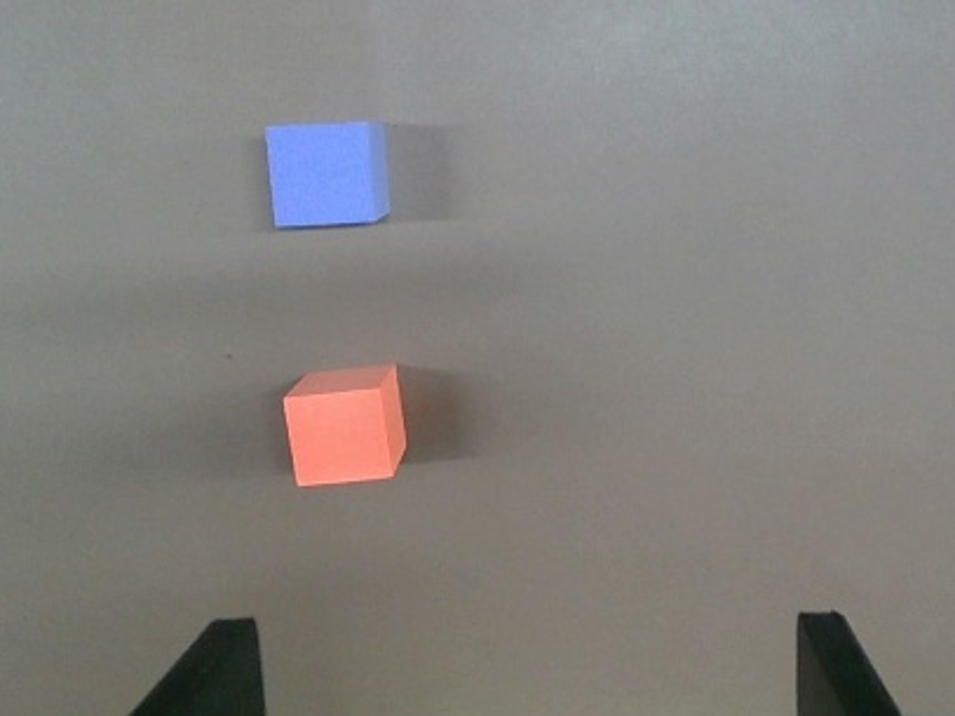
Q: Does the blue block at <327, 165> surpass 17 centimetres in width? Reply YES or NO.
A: NO.
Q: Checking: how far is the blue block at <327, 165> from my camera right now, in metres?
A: Depth: 0.542 metres.
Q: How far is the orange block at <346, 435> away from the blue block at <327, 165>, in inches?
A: About 6.7 inches, straight-line.
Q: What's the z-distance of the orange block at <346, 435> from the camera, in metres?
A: 0.575 metres from the camera.
